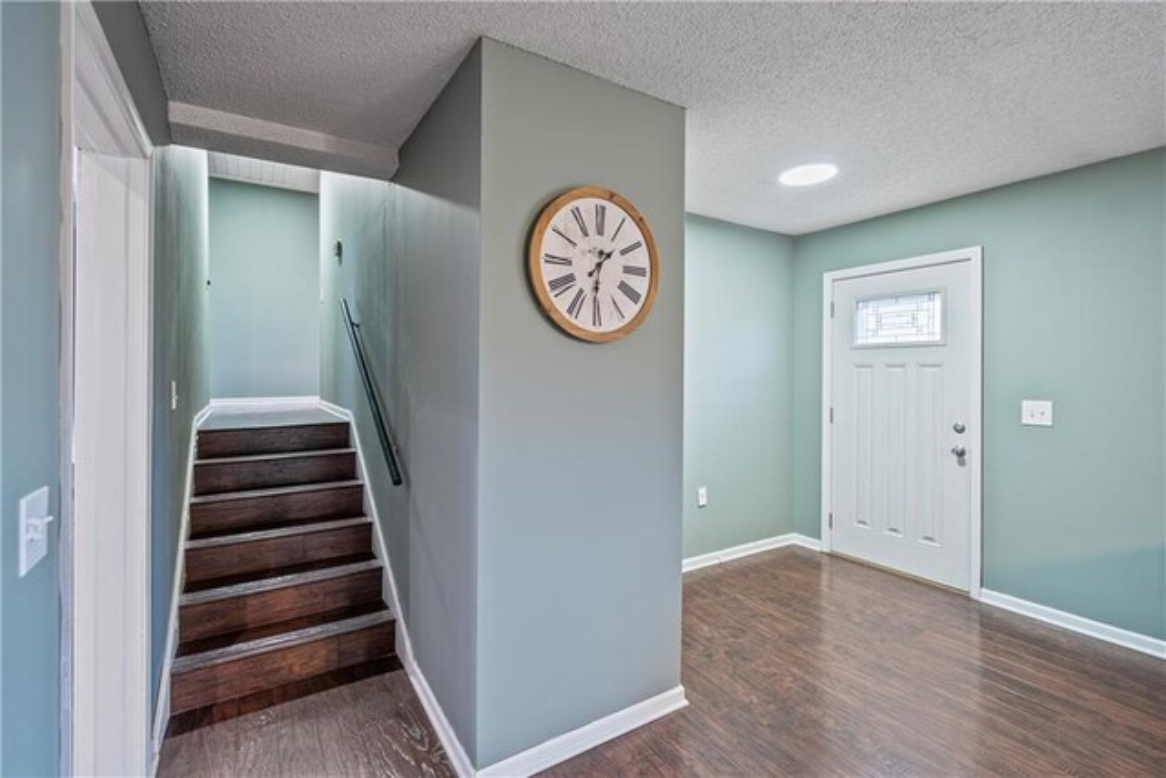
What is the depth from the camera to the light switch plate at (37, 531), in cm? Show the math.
Opposite edges: (48, 486), (20, 577)
Real size across the view ≈ 14.7 cm
Size in the image = √((48 − 20)² + (577 − 486)²) = 95 px
Focal length ≈ 570 px
Depth = focal length × real size / size in the image = 570 × 14.7 / 95 = 88.2 cm
